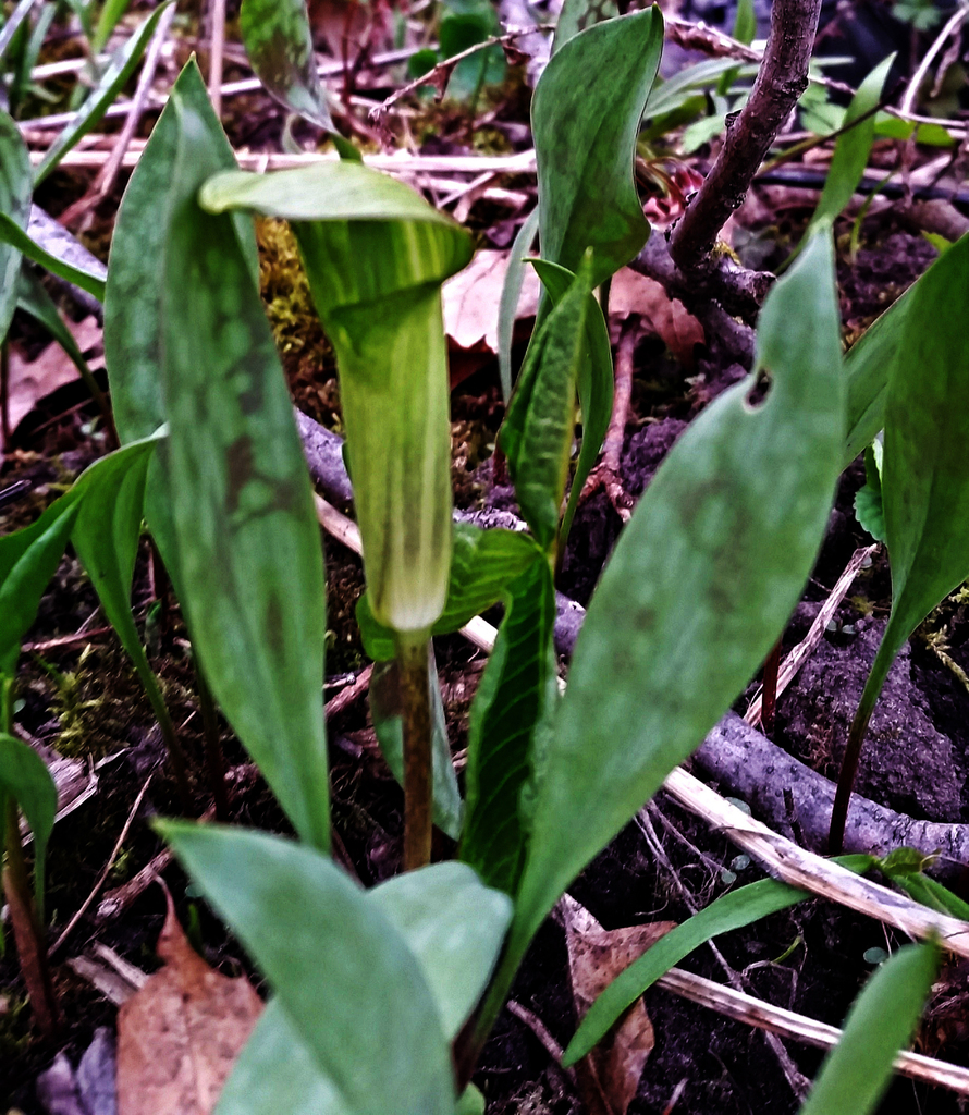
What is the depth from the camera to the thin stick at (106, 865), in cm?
27.1
